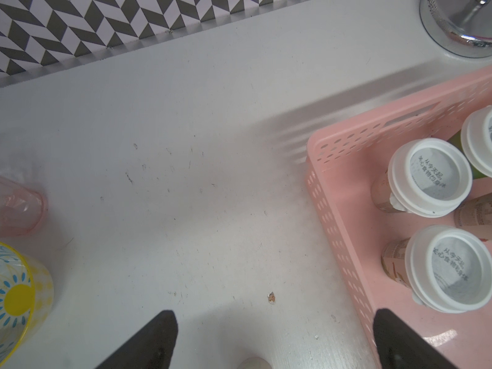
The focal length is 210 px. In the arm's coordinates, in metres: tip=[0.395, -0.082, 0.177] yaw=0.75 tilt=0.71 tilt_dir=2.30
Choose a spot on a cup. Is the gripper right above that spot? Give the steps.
Cup: at (441, 263)
Going straight down, the gripper lands at: (259, 272)
Offset right in the picture ≈ 0.163 m
Offset up in the picture ≈ 0.014 m
Picture right, in the arm's axes = (cos(yaw), sin(yaw)) = (cos(0.75), sin(0.75)) = (0.732, 0.682)
Picture up, in the arm's axes = (-sin(yaw), cos(yaw)) = (-0.682, 0.732)
Move = offset right · picture right + offset up · picture up = 0.163 · (0.732, 0.682) + 0.014 · (-0.682, 0.732) = (0.110, 0.121) m
Target = tip + move = (0.395, -0.082) + (0.110, 0.121) = (0.505, 0.039) m
Distance to move = √(0.110² + 0.121²) = 0.164 m
Lined up (within 0.02 m)? 0.164 ≥ 0.02, so no
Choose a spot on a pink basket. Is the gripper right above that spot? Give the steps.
Pink basket: at (490, 337)
Going straight down, the gripper lands at: (259, 272)
Offset right in the picture ≈ 0.266 m
Offset up in the picture ≈ -0.069 m
Picture right, in the arm's axes = (cos(yaw), sin(yaw)) = (cos(0.75), sin(0.75)) = (0.732, 0.682)
Picture up, in the arm's axes = (-sin(yaw), cos(yaw)) = (-0.682, 0.732)
Move = offset right · picture right + offset up · picture up = 0.266 · (0.732, 0.682) + (-0.069) · (-0.682, 0.732) = (0.242, 0.131) m
Target = tip + move = (0.395, -0.082) + (0.242, 0.131) = (0.637, 0.049) m
Distance to move = √(0.242² + 0.131²) = 0.275 m
Lined up (within 0.02 m)? 0.275 ≥ 0.02, so no
